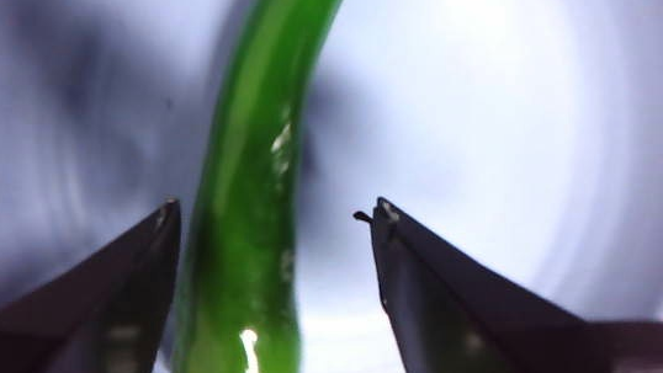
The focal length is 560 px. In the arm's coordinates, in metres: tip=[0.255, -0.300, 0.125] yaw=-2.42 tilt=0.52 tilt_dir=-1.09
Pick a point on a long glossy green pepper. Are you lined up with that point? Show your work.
Long glossy green pepper: at (237, 341)
Going straight down, the gripper lands at: (272, 216)
Offset right in the image ≈ -0.009 m
Offset up in the image ≈ -0.028 m
Image right, in the arm's axes = (cos(yaw), sin(yaw)) = (cos(-2.42), sin(-2.42)) = (-0.751, -0.661)
Image up, in the arm's axes = (-sin(yaw), cos(yaw)) = (0.661, -0.751)
Move = offset right · image right + offset up · image up = -0.009 · (-0.751, -0.661) + (-0.028) · (0.661, -0.751) = (-0.012, 0.027) m
Target = tip + move = (0.255, -0.300) + (-0.012, 0.027) = (0.243, -0.273) m
Length of the move = √((-0.012)² + 0.027²) = 0.030 m
Lined up (within 0.02 m)? 0.030 ≥ 0.02, so no
